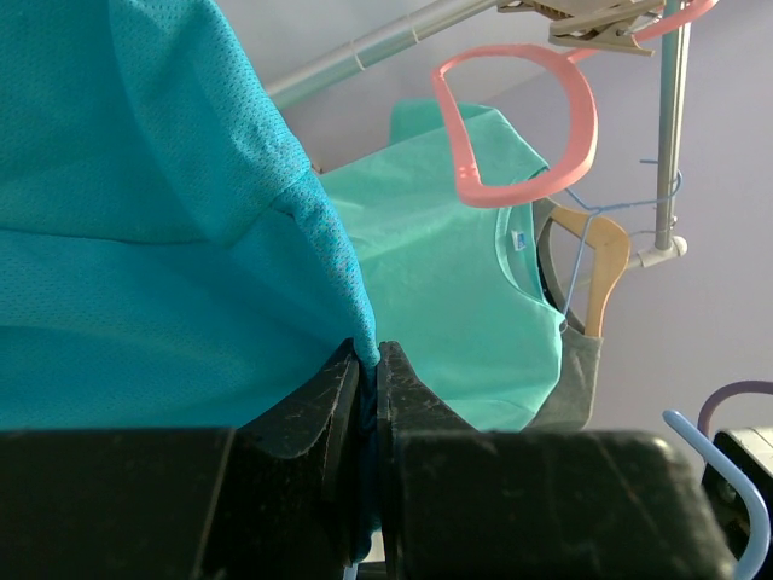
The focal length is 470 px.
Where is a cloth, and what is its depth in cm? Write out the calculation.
Position in the image: (454, 293)
Edges: (353, 163), (556, 382)
Size in pixels = √((556 - 353)² + (382 - 163)²) = 299 px
Physical size ≈ 38.7 cm
Depth = focal length · physical size / size in pixels = 470 · 38.7 / 299 = 60.8 cm
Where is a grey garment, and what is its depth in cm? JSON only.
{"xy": [568, 407], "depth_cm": 60.4}
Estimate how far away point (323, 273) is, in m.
0.125
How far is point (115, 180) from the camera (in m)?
0.150
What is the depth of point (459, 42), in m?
0.770
